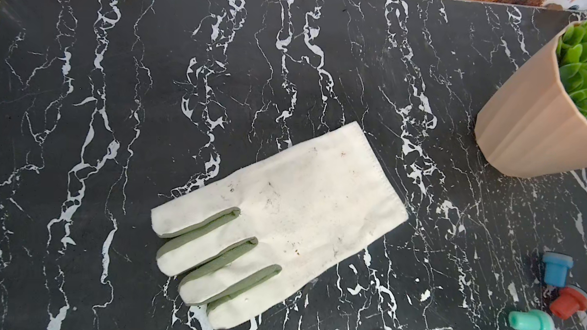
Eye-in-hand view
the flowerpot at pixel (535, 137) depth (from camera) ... 28.1 centimeters.
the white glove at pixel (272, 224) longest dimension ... 23.6 centimeters.
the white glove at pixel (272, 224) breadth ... 13.3 centimeters.
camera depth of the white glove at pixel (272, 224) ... 28.5 centimeters.
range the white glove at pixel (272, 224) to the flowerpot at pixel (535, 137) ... 28.7 centimeters.
